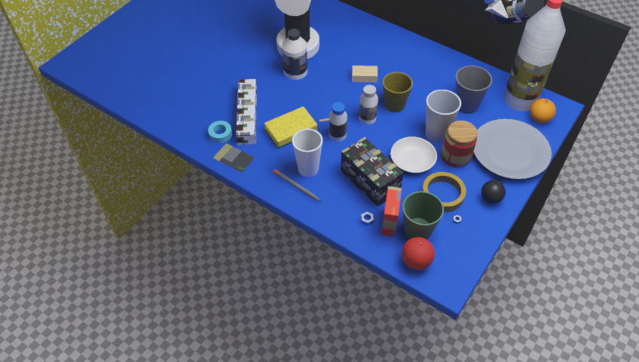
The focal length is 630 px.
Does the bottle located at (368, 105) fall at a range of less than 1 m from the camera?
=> Nope
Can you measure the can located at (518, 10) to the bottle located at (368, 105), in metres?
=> Approximately 0.42 m
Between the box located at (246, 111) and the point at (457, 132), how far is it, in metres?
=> Approximately 0.51 m
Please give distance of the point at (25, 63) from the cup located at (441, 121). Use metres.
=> Approximately 2.31 m
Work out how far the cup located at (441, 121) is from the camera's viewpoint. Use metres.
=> Approximately 1.47 m
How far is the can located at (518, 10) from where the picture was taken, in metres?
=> Approximately 1.49 m
